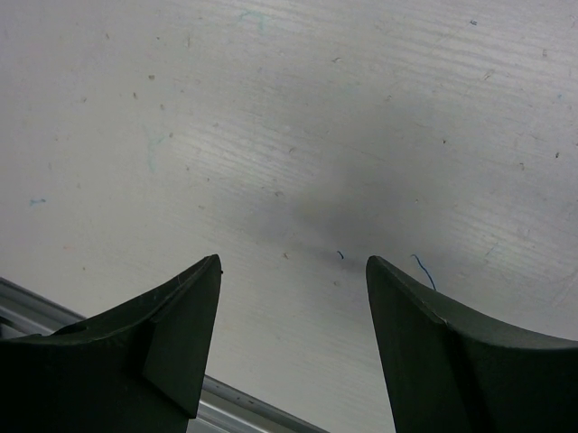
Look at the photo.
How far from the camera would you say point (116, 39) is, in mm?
That's 190 mm.
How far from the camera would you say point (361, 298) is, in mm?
That's 199 mm.
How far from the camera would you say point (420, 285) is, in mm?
That's 108 mm.
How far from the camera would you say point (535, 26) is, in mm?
That's 139 mm.
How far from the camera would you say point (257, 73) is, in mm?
That's 175 mm.
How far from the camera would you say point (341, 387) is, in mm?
That's 223 mm.
